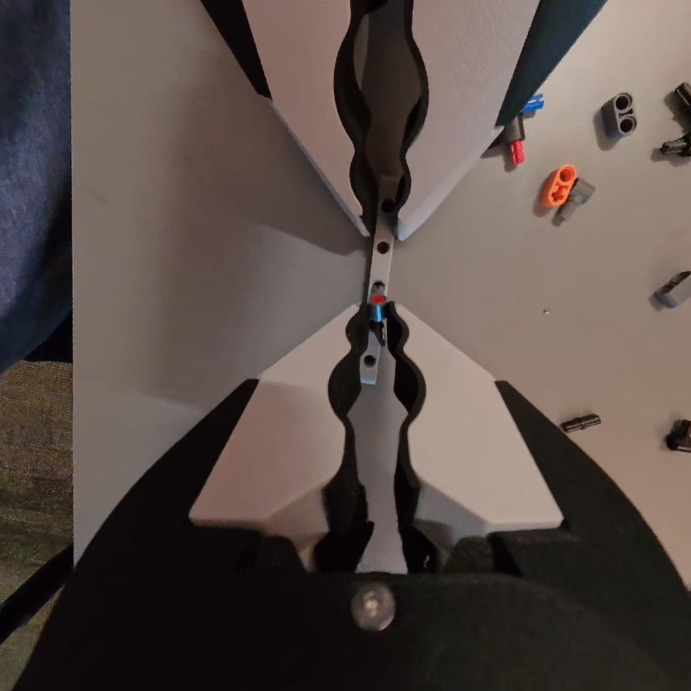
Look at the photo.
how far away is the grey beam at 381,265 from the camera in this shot ~6.2 inches
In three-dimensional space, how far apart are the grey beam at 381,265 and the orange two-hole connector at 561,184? ~3.0 inches
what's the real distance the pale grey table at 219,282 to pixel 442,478 ~5.4 inches
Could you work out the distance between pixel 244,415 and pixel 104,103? ~6.0 inches
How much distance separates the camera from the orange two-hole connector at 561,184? ~5.6 inches
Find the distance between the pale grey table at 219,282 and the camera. ~6.8 inches
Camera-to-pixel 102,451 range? ~7.8 inches
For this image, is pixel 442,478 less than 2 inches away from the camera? no
